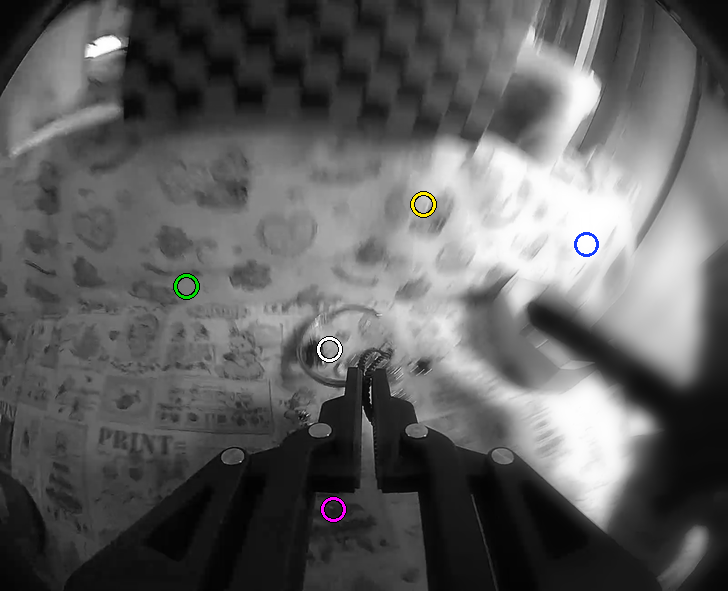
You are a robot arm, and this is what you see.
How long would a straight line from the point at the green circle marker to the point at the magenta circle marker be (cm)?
About 16.8 centimeters
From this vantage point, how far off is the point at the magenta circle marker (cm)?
About 11.6 centimeters
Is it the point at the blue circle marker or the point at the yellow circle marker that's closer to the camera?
The point at the yellow circle marker
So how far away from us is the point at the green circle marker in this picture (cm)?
About 16.6 centimeters
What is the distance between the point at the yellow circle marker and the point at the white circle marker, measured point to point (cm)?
About 11.5 centimeters
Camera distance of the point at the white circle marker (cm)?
About 18.7 centimeters
